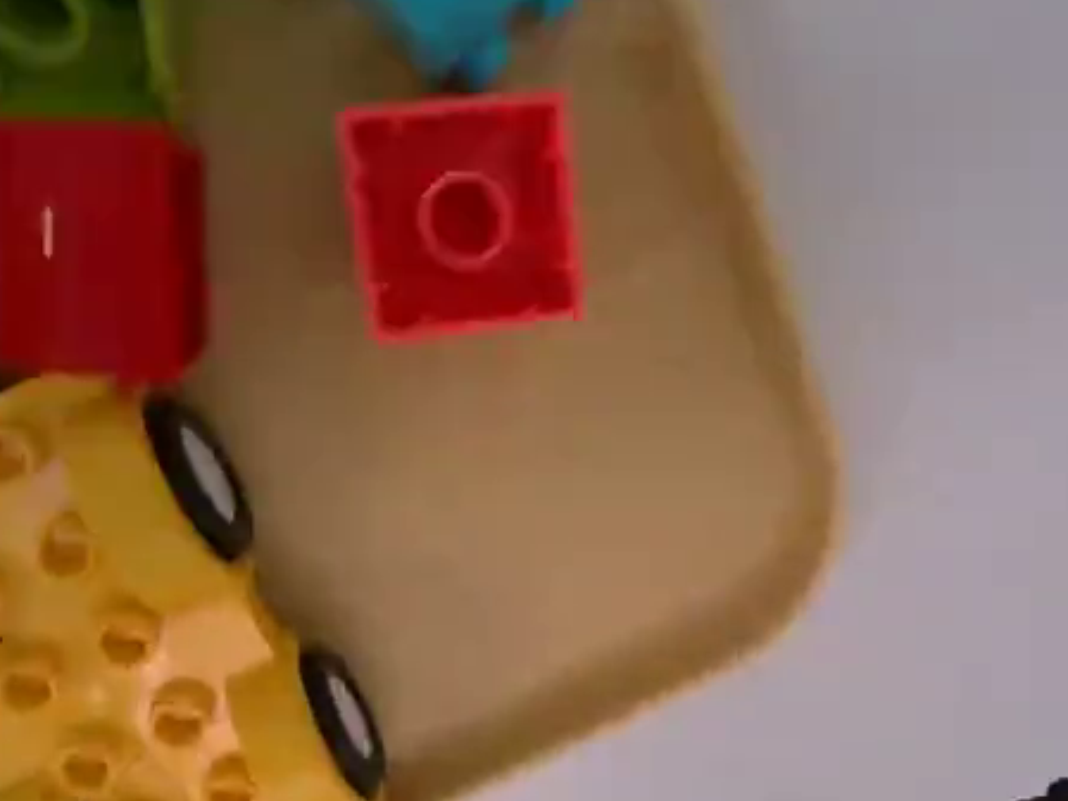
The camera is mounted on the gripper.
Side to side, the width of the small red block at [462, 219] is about three centimetres.
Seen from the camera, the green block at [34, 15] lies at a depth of twelve centimetres.
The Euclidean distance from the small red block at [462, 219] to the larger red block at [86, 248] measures five centimetres.
